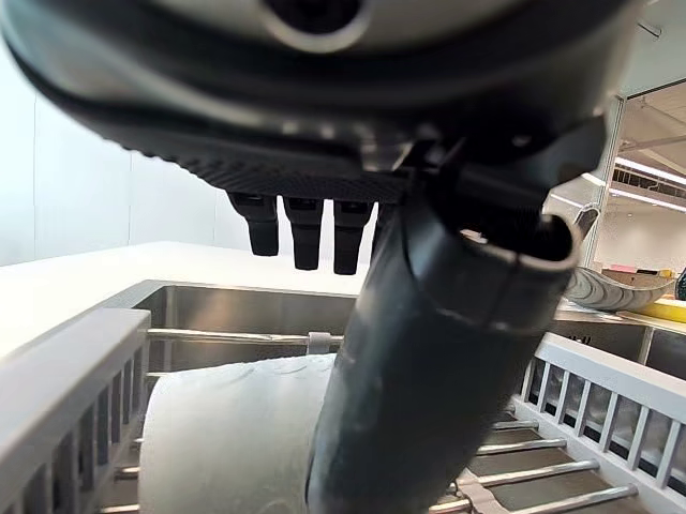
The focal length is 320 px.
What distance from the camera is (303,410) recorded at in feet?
0.36

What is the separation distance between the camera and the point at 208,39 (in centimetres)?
4.3

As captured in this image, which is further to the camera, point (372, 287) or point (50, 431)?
point (50, 431)

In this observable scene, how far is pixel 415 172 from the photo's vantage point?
0.201 ft

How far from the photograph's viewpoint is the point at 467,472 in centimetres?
18.1

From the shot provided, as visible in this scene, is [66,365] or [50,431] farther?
[66,365]

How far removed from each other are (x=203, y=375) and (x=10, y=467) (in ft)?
0.20

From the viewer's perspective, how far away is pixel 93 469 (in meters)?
0.12

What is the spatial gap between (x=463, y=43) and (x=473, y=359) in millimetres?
46

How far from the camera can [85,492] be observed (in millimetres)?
115

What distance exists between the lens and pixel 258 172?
6.9cm

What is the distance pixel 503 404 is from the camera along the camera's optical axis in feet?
0.20

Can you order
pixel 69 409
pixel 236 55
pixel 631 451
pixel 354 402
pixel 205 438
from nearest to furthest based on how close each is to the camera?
pixel 236 55
pixel 354 402
pixel 69 409
pixel 205 438
pixel 631 451

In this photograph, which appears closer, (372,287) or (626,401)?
(372,287)

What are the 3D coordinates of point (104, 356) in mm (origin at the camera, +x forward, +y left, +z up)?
(121, 93, -32)

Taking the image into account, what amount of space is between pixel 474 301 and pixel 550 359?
22.9 cm

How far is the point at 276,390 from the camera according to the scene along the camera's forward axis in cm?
11.7

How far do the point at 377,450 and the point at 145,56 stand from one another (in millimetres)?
78

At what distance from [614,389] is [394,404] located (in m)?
0.20

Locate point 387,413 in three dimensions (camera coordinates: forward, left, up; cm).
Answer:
(6.3, -0.6, -2.8)

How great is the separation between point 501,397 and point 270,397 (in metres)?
0.08

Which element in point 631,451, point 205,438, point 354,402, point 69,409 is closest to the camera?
point 354,402

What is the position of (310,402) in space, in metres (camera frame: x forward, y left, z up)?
(0.112, 0.016, -0.045)
